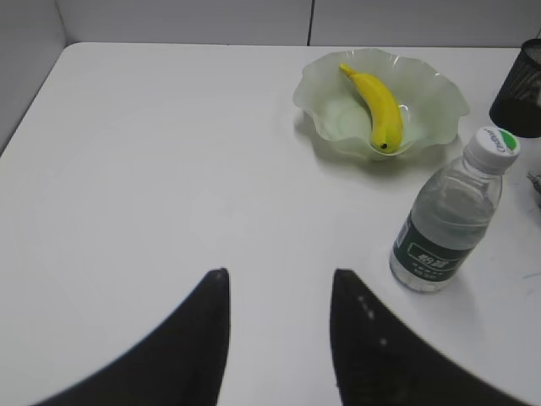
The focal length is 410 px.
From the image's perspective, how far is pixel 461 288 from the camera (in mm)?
399

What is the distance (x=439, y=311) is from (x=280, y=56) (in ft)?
1.512

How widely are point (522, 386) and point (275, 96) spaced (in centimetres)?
43.8

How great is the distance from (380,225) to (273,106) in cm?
23.7

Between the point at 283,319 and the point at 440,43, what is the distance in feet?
1.890

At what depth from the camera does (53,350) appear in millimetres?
345

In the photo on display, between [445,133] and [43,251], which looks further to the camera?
[445,133]

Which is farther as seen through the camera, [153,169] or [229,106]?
[229,106]

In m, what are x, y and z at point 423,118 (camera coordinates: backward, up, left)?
(-0.559, 0.092, -0.205)

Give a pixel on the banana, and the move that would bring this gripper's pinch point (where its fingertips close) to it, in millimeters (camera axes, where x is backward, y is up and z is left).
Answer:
[376,105], offset (-421, 142, -135)

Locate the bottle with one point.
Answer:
[452, 223]

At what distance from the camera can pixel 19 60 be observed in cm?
54.0

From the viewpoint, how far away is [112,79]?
0.612 metres

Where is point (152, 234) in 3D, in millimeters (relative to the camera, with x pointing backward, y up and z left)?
(-427, -48, 121)

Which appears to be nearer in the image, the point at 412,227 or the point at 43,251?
the point at 412,227

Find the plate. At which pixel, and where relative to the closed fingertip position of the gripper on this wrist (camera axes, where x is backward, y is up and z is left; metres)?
(439, 94), offset (-0.429, 0.157, -0.219)

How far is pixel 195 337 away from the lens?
0.267 ft

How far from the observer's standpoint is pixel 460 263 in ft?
1.174

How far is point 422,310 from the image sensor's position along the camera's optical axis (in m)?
0.381

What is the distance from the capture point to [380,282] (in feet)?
1.309
